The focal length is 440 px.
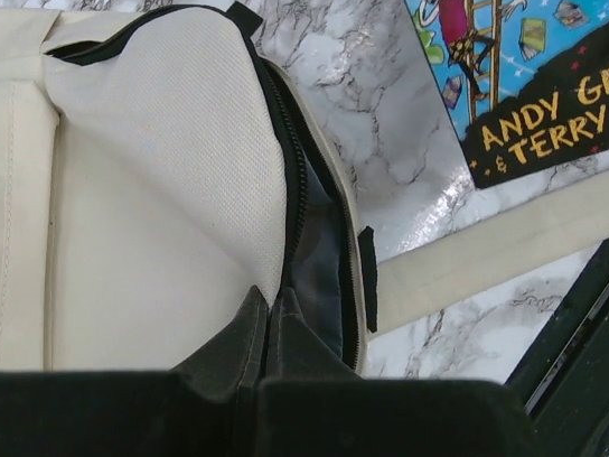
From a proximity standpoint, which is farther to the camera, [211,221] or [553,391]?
[553,391]

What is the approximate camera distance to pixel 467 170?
0.331m

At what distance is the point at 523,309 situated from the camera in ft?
1.082

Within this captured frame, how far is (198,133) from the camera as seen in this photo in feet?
0.483

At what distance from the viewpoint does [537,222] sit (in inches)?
13.19

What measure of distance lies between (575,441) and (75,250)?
1.247 ft

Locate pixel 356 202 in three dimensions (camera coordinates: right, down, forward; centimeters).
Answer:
(3.8, -1.9, 32.0)

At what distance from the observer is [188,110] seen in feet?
0.495

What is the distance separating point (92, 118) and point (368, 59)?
0.211 m

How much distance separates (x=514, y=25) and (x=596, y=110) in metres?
0.051

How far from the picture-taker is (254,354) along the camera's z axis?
89mm

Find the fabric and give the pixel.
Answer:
(144, 193)

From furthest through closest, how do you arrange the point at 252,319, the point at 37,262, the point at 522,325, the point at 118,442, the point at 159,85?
the point at 522,325
the point at 37,262
the point at 159,85
the point at 252,319
the point at 118,442

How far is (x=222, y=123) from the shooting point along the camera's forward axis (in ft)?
0.465

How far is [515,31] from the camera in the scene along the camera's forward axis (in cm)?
18.3

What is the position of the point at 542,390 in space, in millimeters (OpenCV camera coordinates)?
(180, 123, 330)

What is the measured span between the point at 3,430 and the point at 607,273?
1.323 feet

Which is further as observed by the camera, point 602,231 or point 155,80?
point 602,231
